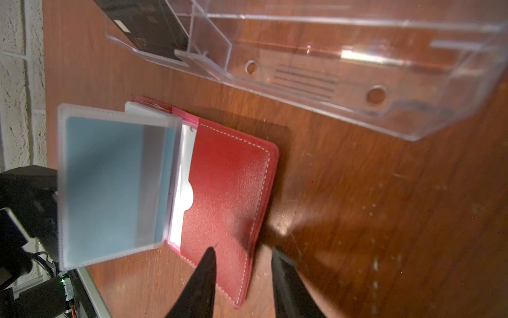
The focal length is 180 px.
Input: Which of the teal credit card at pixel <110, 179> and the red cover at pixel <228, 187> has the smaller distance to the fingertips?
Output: red cover
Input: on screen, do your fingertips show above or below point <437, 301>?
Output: above
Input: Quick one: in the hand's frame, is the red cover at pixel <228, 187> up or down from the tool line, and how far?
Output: 0.024 m up
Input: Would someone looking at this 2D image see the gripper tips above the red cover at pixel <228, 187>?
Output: no
